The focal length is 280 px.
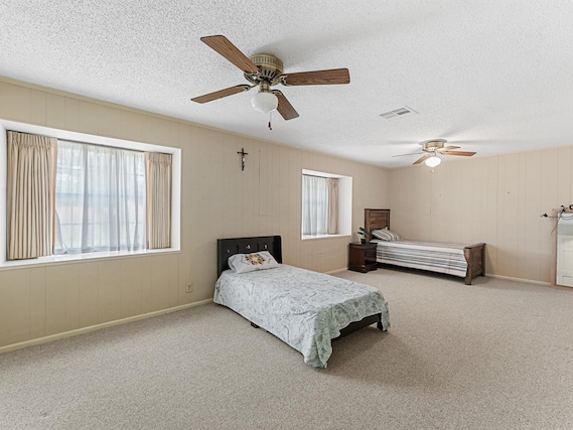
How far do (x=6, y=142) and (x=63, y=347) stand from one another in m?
2.06

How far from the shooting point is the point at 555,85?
2377mm

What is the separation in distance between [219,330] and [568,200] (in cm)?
580

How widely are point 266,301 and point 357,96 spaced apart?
2.28m

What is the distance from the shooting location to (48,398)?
6.41 ft

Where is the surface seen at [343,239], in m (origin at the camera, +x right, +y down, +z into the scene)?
(1.23, 0.51, 5.87)

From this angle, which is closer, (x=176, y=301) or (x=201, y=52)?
(x=201, y=52)

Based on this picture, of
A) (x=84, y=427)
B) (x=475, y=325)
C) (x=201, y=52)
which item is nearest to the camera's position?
(x=84, y=427)

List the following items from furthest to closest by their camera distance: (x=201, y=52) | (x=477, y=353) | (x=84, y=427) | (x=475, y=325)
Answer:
(x=475, y=325), (x=477, y=353), (x=201, y=52), (x=84, y=427)

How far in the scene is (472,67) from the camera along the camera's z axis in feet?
7.08

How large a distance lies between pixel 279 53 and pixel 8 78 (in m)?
2.48

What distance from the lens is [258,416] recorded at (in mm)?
1754

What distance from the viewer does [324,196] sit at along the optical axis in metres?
6.07

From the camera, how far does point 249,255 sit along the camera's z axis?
3925 mm

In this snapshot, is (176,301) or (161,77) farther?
(176,301)

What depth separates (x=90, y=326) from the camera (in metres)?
3.01

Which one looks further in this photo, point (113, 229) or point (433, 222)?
point (433, 222)

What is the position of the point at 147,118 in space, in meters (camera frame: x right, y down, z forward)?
(-1.65, -1.16, 3.38)

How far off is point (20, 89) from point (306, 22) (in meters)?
2.74

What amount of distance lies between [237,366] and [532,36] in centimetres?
318

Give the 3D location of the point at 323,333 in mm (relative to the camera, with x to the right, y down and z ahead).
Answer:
(318, 1001, 2339)

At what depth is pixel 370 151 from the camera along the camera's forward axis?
5127mm

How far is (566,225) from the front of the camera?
444 cm
